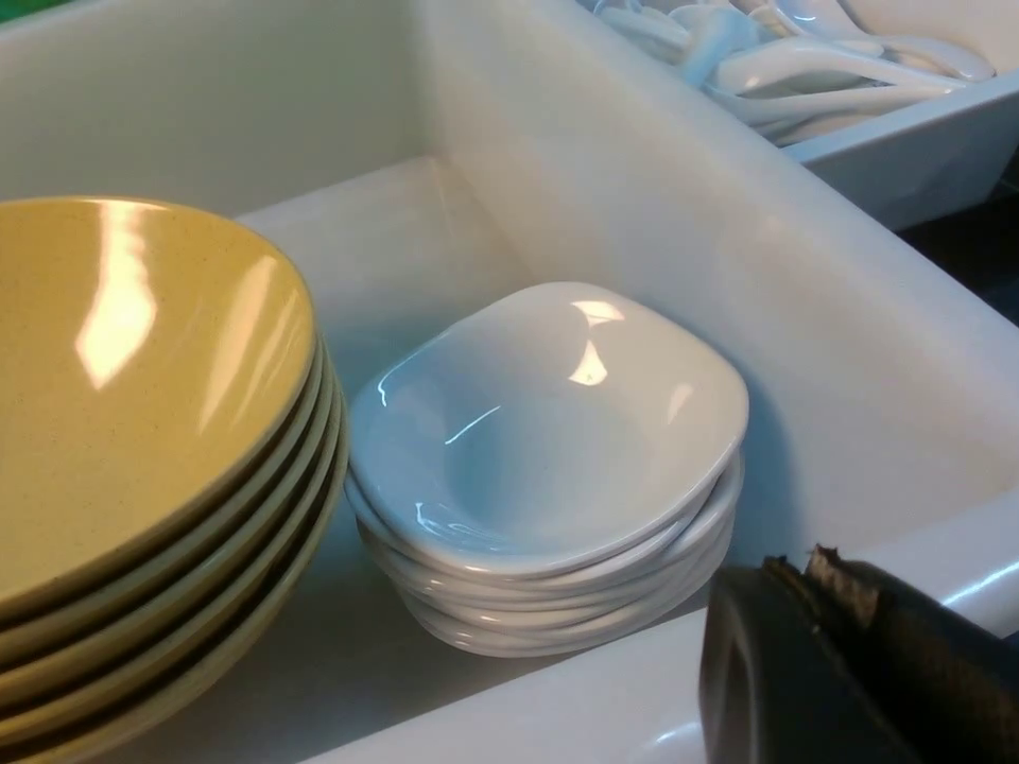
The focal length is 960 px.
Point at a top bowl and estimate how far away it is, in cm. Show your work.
Pixel: (547, 433)
Edges: (398, 533), (693, 337)
Size in pixels = sqrt((693 - 398)^2 + (533 - 337)^2) = 354 px
Real size: about 12.4 cm
Depth = focal length * real size / size in pixels = 960 * 12.4 / 354 = 33.6 cm
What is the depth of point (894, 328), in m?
0.239
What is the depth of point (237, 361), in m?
0.326
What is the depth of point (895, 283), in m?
0.241
